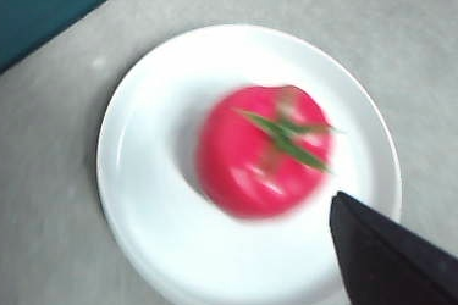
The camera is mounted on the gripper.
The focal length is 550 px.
1. Does the width of the tomato at x=265, y=137 exceed 5 cm?
1: No
2: Yes
2
2. I'd like to know the distance between the plate at x=265, y=275 and the tomato at x=265, y=137.
1: 9.0 cm
2: 39.4 cm
3: 82.4 cm
4: 18.8 cm
1
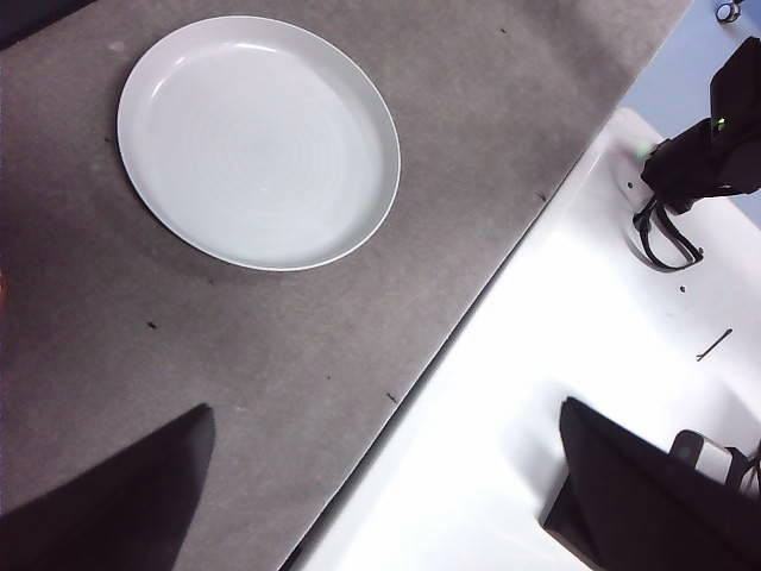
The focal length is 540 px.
3. Does the width of the white plate exceed 40 cm?
1: Yes
2: No
2
